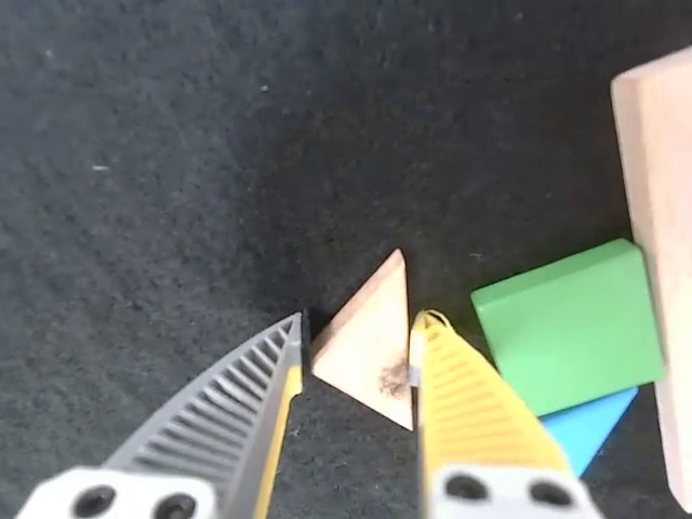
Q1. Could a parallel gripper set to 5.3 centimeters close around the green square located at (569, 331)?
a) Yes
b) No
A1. a

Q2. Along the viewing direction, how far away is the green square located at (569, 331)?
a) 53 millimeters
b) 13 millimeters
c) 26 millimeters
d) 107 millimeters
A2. d

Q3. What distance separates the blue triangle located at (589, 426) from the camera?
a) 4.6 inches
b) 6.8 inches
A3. a

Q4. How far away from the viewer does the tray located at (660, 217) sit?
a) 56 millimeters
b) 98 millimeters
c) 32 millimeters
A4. b

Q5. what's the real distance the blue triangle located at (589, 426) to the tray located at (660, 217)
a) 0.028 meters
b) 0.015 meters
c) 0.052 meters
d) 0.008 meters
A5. c

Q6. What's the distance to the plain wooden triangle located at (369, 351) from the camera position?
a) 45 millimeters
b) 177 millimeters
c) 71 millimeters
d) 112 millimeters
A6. d

